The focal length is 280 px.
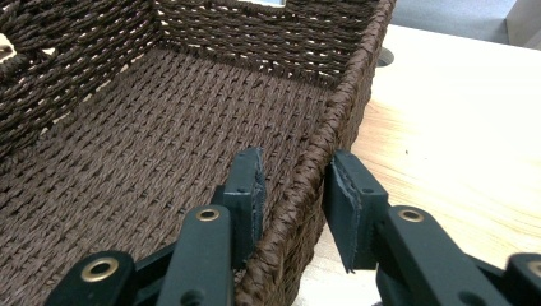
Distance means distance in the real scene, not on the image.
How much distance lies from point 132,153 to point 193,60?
12.9cm

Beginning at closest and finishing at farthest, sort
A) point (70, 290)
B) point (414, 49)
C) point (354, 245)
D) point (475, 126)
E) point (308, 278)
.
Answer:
point (70, 290)
point (354, 245)
point (308, 278)
point (475, 126)
point (414, 49)

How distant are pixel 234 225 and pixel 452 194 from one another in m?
0.211

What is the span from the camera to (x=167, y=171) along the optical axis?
21.6cm

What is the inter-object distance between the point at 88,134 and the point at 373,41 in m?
0.237

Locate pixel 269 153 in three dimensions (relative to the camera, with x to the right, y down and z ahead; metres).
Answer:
(0.000, 0.001, 0.222)

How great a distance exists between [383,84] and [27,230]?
336mm

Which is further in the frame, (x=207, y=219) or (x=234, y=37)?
(x=234, y=37)

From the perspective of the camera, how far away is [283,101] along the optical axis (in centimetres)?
25.7

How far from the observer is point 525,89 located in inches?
11.49

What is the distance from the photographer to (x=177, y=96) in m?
0.268

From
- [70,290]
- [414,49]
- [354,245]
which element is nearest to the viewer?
[70,290]

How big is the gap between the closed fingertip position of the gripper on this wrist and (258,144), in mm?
118

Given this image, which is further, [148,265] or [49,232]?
[49,232]

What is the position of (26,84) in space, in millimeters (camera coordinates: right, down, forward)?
(-194, -54, 219)

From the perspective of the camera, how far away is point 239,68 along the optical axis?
11.36 inches

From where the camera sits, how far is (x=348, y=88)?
113 millimetres

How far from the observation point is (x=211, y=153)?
0.224 m

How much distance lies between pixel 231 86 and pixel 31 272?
205mm

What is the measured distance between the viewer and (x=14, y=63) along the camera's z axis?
0.210 metres

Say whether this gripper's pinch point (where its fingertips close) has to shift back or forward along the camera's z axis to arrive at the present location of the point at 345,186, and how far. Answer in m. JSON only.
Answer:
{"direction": "back", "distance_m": 0.031}

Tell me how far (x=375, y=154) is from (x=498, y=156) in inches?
4.18

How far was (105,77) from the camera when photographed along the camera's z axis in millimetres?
279

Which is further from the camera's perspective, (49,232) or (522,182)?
(522,182)

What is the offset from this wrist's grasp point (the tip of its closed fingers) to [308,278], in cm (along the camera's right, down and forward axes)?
(1.6, 7.5, 6.8)

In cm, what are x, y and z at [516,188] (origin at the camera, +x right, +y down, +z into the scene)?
(19.6, 2.8, 22.0)

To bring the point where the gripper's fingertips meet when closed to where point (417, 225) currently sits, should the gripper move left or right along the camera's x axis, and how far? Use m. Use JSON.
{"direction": "right", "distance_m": 0.026}
